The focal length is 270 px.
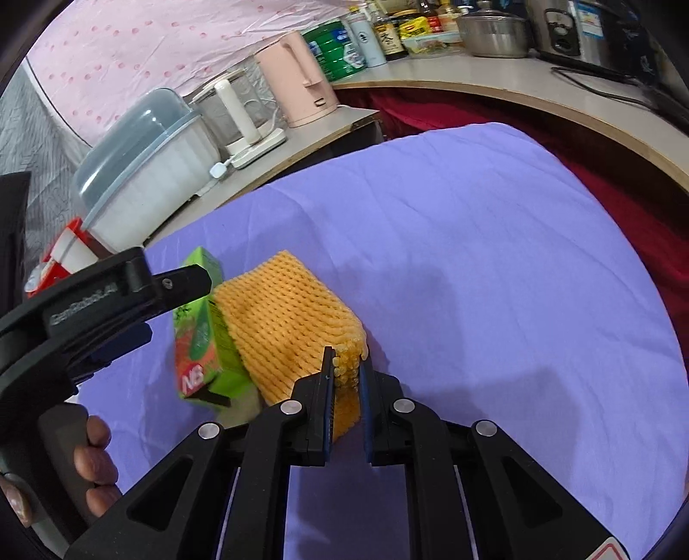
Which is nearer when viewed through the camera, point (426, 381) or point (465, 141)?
point (426, 381)

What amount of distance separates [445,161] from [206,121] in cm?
57.4

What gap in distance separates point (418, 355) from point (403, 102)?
1.748 ft

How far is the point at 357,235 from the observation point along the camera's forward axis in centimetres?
19.1

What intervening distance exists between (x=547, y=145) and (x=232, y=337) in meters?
0.452

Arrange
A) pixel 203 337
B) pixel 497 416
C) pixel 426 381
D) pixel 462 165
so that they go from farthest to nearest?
pixel 462 165 > pixel 203 337 > pixel 426 381 > pixel 497 416

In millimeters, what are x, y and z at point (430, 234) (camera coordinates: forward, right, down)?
(167, 55, -36)

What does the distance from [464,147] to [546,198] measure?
0.335 feet

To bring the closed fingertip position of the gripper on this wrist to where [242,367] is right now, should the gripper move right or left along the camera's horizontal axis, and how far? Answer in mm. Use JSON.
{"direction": "left", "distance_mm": 61}

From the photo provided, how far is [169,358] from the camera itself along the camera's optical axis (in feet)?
0.634

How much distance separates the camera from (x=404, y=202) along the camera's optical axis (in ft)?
0.640

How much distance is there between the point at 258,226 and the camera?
0.253 meters

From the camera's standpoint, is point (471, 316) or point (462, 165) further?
point (462, 165)

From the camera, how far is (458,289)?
13.8 cm

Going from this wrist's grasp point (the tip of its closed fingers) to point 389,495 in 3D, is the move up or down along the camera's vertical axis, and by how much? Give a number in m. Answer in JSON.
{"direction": "down", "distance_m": 0.054}

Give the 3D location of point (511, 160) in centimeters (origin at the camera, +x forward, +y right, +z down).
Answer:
(18.3, 14.6, -11.5)

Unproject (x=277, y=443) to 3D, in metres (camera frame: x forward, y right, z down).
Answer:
(0.060, -0.018, 0.040)

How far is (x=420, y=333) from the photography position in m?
0.132

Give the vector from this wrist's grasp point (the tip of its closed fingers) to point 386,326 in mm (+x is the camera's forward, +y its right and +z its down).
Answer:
(12, 20, -17)

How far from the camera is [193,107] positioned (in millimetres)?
434

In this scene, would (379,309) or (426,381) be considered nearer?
(426,381)

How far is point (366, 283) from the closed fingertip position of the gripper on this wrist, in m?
0.054

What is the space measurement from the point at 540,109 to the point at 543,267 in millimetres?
231

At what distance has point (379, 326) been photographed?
14.3 centimetres

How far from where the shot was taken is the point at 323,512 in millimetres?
93

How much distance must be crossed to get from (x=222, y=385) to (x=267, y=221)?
0.171 m

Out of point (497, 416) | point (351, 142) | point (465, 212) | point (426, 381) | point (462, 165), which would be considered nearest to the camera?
point (497, 416)
